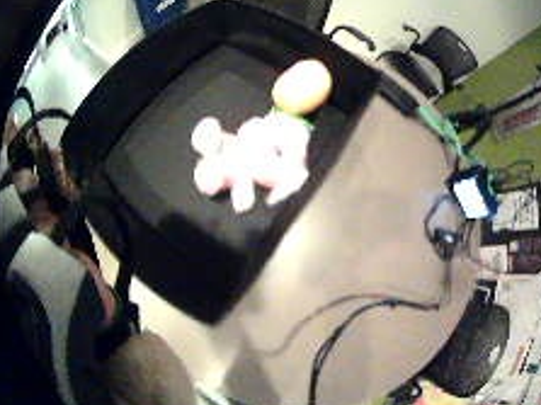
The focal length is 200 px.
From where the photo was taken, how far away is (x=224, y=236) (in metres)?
0.239

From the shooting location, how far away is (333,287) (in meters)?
0.280

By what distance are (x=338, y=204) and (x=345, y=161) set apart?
0.085 m

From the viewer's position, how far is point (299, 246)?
0.954ft

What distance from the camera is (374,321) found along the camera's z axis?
10.85 inches

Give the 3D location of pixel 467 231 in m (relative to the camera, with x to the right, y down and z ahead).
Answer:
(0.482, 0.089, 0.325)

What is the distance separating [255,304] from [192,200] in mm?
165

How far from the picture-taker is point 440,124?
1.206 feet

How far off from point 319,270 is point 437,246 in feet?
0.878

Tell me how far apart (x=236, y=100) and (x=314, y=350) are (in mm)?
408

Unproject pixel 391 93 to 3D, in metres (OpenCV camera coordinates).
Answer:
(0.268, -0.251, 0.348)

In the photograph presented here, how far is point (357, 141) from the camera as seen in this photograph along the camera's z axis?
0.347 metres

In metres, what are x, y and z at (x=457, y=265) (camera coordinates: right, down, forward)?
(0.435, 0.169, 0.315)

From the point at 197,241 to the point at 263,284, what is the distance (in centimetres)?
11.1

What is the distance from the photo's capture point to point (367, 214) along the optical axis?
311mm

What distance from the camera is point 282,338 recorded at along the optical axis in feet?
0.836

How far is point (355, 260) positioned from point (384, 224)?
0.285 ft

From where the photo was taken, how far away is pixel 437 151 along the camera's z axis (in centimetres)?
37.1
